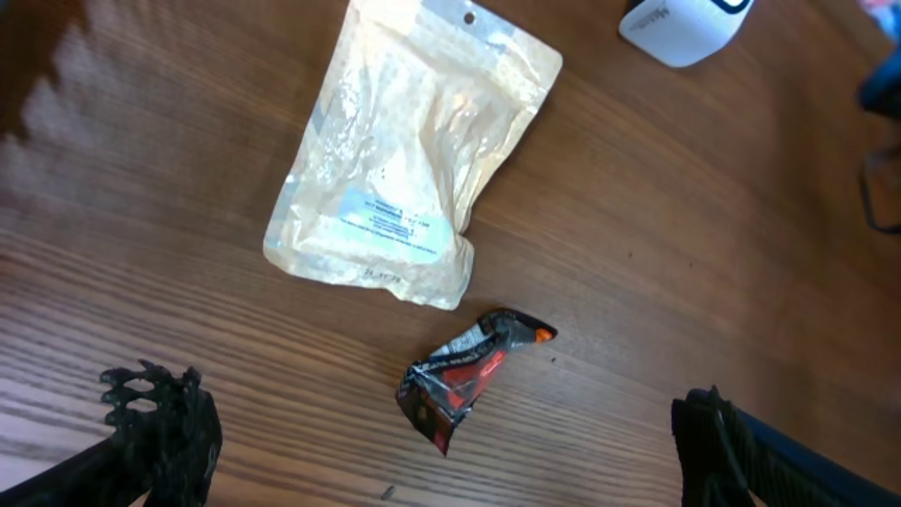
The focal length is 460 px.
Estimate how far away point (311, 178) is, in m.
0.305
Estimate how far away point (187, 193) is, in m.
0.292
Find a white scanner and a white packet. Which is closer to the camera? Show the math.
White scanner: at (680, 28), depth ≈ 38.7 cm
White packet: at (437, 86), depth ≈ 32.2 cm
Compare the depths: 32.2 < 38.7
Answer: white packet
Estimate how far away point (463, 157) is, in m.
0.340
